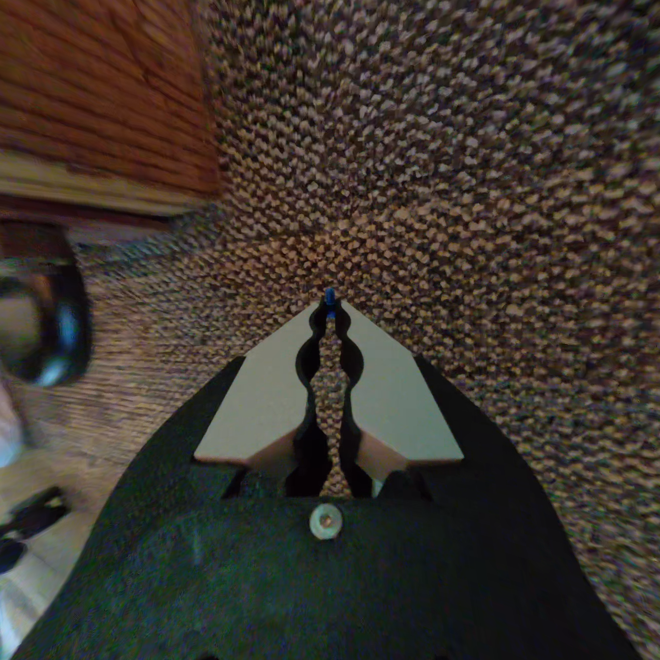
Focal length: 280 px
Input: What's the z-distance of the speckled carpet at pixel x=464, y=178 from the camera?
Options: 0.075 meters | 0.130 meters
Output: 0.130 meters
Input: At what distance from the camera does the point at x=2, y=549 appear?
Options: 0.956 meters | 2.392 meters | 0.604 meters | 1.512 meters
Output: 0.604 meters
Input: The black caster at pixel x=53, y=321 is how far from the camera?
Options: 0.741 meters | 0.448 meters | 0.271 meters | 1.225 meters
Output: 0.271 meters
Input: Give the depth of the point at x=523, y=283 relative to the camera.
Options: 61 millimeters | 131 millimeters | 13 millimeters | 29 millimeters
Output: 131 millimeters
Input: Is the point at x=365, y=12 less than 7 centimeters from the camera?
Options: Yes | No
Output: No
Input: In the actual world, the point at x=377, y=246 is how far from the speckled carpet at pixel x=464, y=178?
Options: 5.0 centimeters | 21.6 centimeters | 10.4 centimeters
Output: 5.0 centimeters
